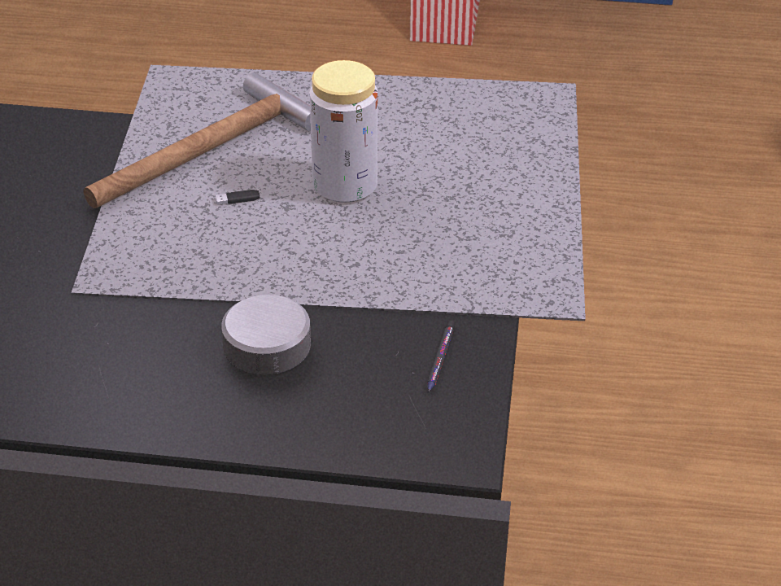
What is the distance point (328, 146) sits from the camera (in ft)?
5.352

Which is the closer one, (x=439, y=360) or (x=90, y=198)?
(x=439, y=360)

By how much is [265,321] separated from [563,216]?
0.373 metres

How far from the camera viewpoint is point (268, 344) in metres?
1.459

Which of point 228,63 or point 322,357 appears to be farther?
point 228,63

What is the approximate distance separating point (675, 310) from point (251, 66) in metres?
1.115

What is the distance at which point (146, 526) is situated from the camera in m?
1.193

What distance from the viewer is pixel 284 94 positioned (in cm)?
179.5

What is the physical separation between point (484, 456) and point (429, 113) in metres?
0.550

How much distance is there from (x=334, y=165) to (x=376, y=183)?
6.6cm

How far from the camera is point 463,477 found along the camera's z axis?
1.380 metres

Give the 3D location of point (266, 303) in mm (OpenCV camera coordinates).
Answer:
(-120, 11, 1504)

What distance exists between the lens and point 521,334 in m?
2.649

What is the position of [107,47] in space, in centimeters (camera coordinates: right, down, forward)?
(-61.1, -53.0, 334.6)

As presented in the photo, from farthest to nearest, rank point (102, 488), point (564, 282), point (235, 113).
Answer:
1. point (235, 113)
2. point (564, 282)
3. point (102, 488)

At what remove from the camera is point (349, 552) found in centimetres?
118.1

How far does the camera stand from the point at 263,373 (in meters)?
1.471
